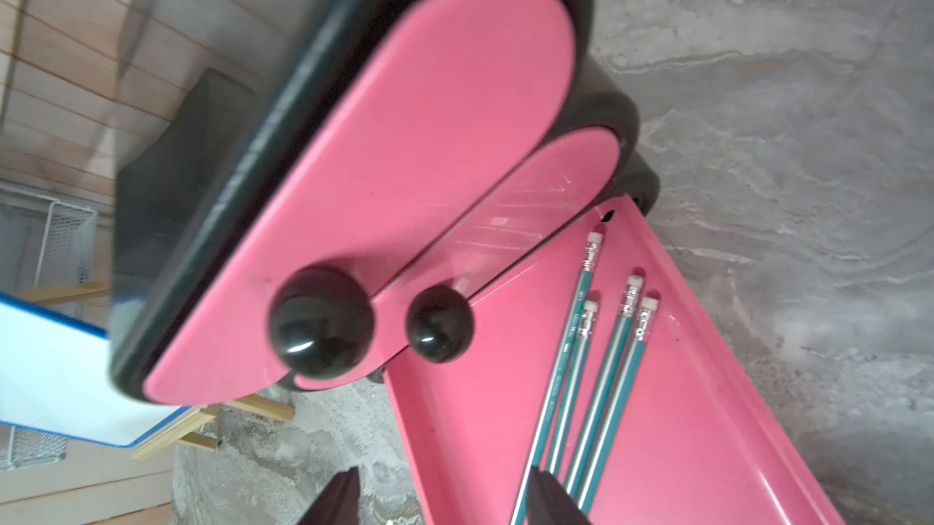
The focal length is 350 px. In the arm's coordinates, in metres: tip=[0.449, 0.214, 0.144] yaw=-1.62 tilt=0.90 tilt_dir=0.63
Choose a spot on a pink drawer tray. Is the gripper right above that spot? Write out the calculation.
Pink drawer tray: at (716, 517)
Spot straight below the gripper: (587, 427)
Gap right in the image ≈ 0.052 m
Gap up in the image ≈ -0.031 m
Image right, in the arm's axes = (cos(yaw), sin(yaw)) = (cos(-1.62), sin(-1.62)) = (-0.049, -0.999)
Image up, in the arm's axes = (-sin(yaw), cos(yaw)) = (0.999, -0.049)
Move = gap right × image right + gap up × image up = 0.052 × (-0.049, -0.999) + (-0.031) × (0.999, -0.049) = (-0.034, -0.050) m
Goal = tip + move = (0.449, 0.214) + (-0.034, -0.050) = (0.415, 0.164) m
Distance to move = √((-0.034)² + (-0.050)²) = 0.060 m
Lined up (within 0.02 m)? 0.060 ≥ 0.02, so no
